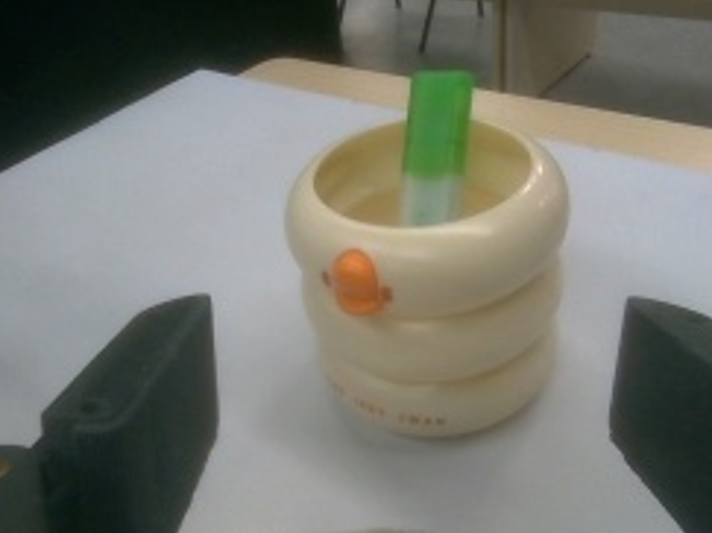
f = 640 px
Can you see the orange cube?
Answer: nope
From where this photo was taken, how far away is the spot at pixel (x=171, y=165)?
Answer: about 478 millimetres
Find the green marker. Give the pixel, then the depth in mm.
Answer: (x=435, y=136), 241 millimetres
